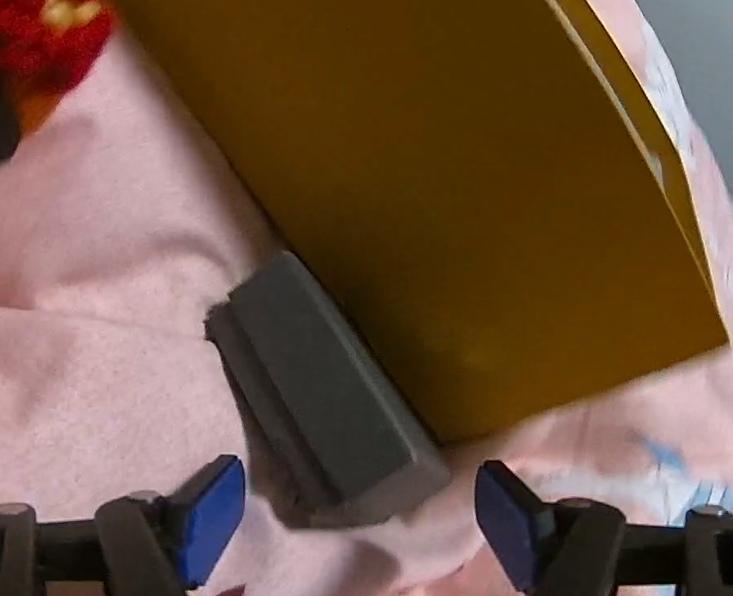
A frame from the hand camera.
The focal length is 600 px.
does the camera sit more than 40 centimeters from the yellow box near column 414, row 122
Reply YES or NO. NO
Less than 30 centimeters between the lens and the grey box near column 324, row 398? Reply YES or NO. YES
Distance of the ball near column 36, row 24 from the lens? Around 9.5 centimeters
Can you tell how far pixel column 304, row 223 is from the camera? Around 21.7 centimeters
